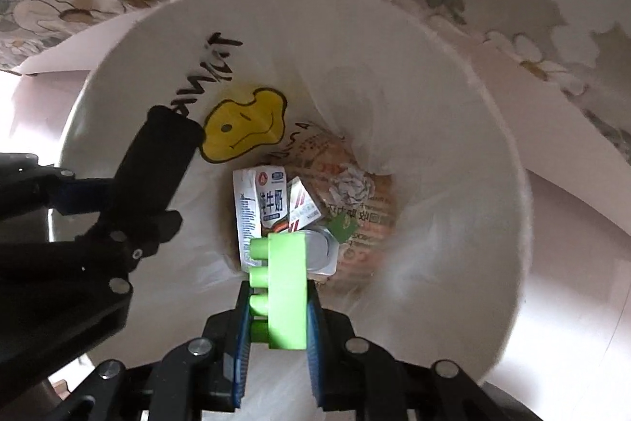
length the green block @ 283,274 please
The estimate for the length of the green block @ 283,274 is 4.2 centimeters.

